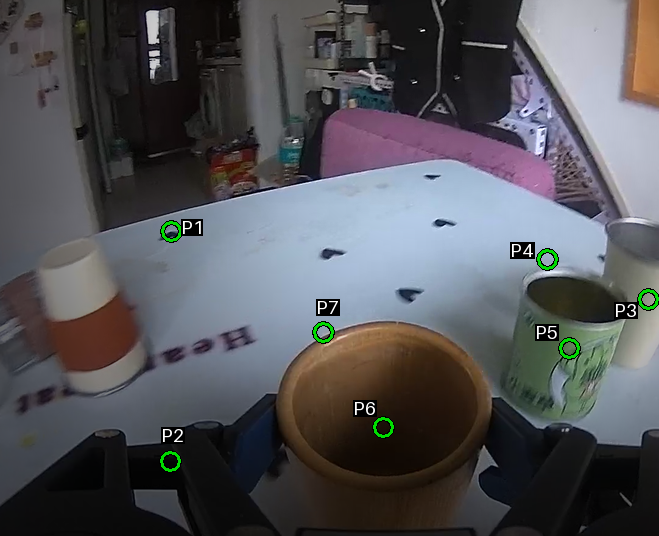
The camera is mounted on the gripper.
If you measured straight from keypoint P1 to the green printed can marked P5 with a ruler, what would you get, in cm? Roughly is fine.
I get 48 centimeters.
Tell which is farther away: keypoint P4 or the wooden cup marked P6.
Keypoint P4 is the farther one.
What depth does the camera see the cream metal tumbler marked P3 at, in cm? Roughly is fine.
Somewhere near 25 centimeters.
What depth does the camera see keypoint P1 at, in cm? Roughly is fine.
Estimated at 56 centimeters.
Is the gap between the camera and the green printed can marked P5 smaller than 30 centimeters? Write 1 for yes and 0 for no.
1
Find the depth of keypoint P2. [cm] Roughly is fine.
I'd estimate 9 centimeters.
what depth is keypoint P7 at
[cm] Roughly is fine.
Looks like 36 centimeters.
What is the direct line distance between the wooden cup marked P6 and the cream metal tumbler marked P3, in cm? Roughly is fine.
Approximately 22 centimeters.
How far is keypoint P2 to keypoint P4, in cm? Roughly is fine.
Roughly 45 centimeters in a straight line.
